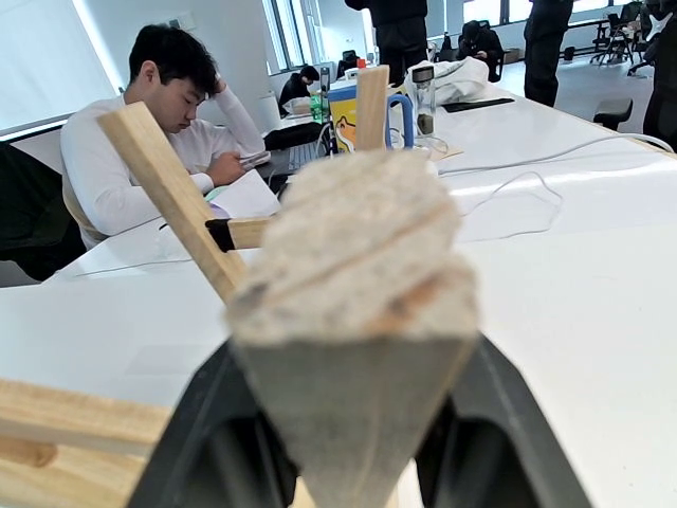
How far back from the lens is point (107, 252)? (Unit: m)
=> approximately 0.585 m
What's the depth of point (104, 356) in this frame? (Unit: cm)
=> approximately 35.3 cm
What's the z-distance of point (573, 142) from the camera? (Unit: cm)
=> approximately 60.4 cm
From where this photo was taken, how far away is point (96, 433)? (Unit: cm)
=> approximately 11.8 cm
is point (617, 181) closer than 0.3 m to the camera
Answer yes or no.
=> no
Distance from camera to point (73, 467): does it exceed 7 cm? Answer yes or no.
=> yes
